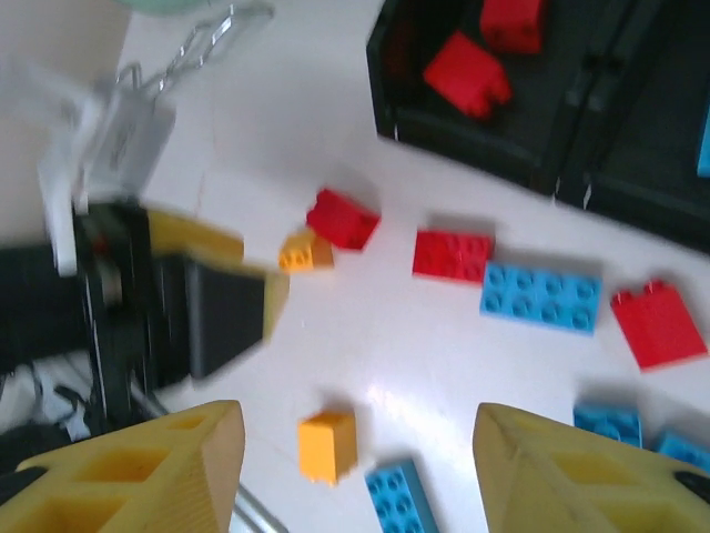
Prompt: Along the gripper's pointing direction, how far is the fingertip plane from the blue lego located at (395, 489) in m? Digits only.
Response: 0.124

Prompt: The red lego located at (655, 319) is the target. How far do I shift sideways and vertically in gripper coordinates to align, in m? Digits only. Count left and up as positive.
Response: (-0.157, -0.055)

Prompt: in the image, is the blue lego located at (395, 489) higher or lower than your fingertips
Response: lower

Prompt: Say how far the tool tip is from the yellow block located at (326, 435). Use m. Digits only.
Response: 0.231

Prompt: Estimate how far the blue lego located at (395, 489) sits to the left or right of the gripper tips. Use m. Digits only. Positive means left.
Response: -0.026

